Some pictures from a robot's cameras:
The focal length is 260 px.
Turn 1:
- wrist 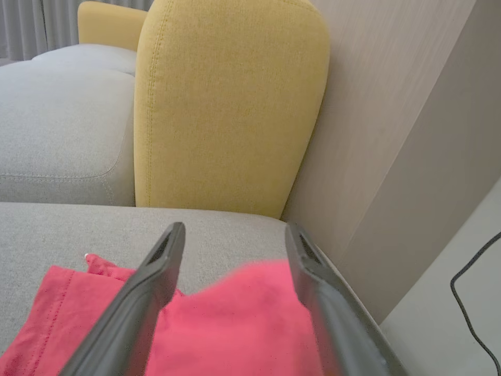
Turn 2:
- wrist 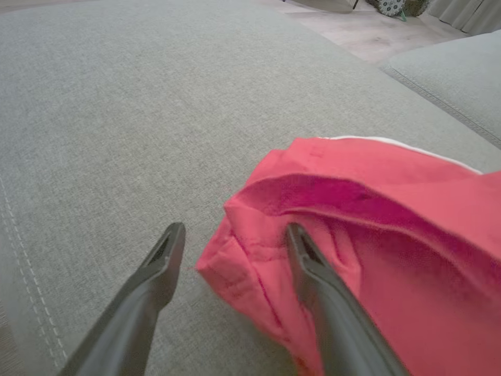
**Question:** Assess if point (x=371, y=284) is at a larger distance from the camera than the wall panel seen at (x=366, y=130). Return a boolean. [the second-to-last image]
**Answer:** True

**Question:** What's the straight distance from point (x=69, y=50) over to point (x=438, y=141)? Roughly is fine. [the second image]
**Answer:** 366 millimeters.

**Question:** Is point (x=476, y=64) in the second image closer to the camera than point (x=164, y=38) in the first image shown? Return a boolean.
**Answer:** False

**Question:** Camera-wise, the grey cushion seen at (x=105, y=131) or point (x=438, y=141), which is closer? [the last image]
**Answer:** The grey cushion seen at (x=105, y=131).

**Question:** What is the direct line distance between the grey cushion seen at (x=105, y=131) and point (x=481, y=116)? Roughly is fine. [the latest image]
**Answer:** 575 millimeters.

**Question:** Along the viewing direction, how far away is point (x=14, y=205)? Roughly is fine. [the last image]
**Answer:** 157 millimeters.

